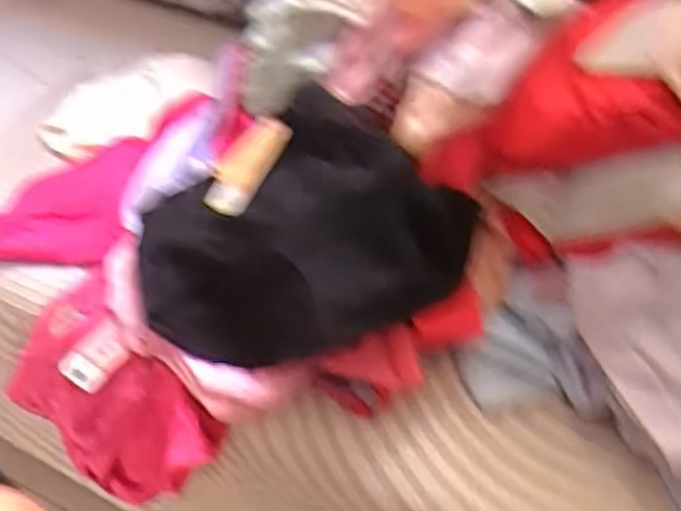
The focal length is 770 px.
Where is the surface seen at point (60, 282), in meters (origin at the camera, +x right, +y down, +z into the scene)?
(-0.252, 0.024, 0.697)

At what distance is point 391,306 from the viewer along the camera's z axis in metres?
0.56

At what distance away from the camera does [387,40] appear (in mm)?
718

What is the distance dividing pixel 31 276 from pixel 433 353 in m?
0.37

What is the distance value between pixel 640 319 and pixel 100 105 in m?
0.64

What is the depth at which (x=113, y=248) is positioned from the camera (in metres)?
0.68

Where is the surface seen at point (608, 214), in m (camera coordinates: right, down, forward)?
(0.195, -0.030, 0.552)

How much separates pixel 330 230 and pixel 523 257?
0.519 ft

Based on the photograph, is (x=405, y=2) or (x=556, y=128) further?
(x=405, y=2)

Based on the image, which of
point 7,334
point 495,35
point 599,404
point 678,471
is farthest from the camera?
point 7,334

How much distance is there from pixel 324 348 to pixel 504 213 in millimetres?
183

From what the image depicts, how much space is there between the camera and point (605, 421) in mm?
546

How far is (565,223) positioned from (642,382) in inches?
5.18

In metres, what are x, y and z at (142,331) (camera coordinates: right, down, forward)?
(-0.158, 0.061, 0.615)

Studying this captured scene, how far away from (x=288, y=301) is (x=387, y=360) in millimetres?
86

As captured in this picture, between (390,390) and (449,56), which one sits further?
(449,56)

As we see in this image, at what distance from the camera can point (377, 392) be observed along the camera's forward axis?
562 millimetres

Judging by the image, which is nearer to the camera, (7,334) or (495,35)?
(495,35)

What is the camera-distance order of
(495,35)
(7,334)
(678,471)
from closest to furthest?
(678,471) < (495,35) < (7,334)

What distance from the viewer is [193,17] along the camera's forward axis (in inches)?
41.15

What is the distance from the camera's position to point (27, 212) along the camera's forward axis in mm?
736

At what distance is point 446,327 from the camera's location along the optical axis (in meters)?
0.57

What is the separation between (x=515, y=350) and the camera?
1.936 ft
